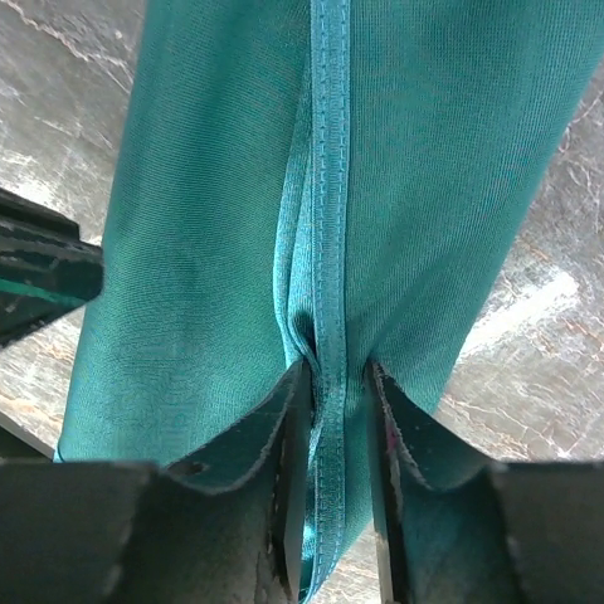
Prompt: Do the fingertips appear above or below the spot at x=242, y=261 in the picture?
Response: below

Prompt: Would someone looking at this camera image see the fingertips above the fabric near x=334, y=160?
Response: no

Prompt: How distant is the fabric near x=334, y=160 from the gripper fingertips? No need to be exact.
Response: 63 mm

